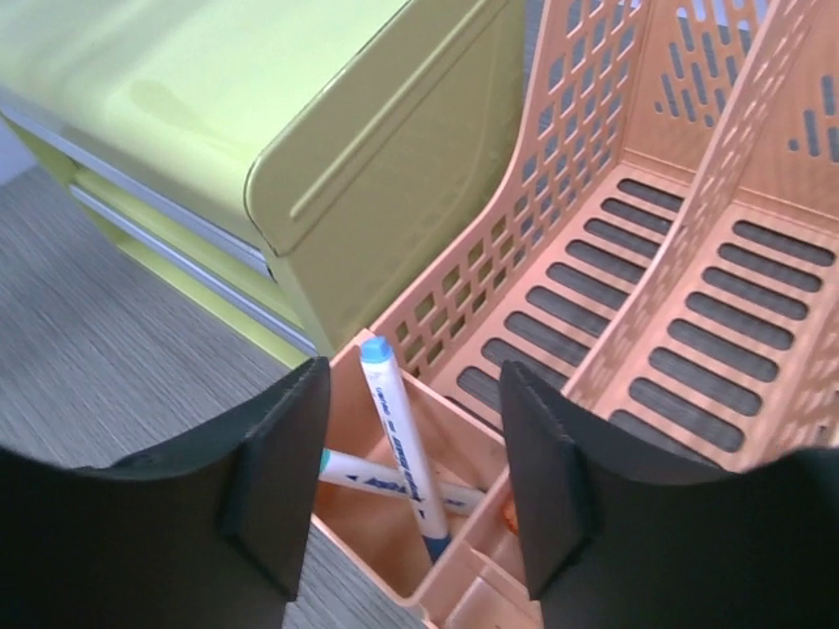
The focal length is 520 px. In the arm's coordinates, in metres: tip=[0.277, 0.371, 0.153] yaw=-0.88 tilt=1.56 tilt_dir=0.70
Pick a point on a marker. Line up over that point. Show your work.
Marker: pixel (383, 374)
Going straight down, the gripper lands at: (453, 510)
Error right in the image ~ -0.013 m
Error up in the image ~ 0.013 m
Image right, in the arm's axes = (cos(yaw), sin(yaw)) = (cos(-0.88), sin(-0.88)) = (0.637, -0.771)
Image up, in the arm's axes = (-sin(yaw), cos(yaw)) = (0.771, 0.637)
Move = error right * image right + error up * image up = -0.013 * (0.637, -0.771) + 0.013 * (0.771, 0.637) = (0.002, 0.018) m
Goal = tip + move = (0.277, 0.371) + (0.002, 0.018) = (0.279, 0.389) m
Distance to move = sqrt(0.002**2 + 0.018**2) = 0.018 m
Already lined up (within 0.02 m)? 0.018 < 0.02, so yes
